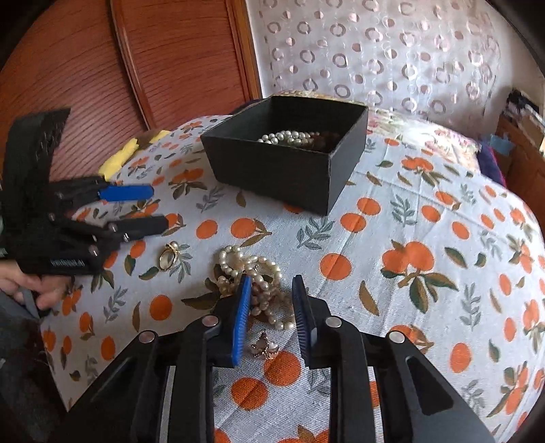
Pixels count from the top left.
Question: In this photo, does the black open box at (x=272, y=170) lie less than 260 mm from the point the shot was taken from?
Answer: yes

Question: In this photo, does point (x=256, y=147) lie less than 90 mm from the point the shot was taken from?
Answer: no

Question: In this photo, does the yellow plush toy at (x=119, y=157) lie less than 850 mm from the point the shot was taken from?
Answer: yes

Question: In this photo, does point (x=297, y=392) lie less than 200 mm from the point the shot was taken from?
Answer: yes

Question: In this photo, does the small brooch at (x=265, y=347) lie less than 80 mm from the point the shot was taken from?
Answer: no

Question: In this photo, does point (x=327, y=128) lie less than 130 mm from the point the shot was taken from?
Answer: no

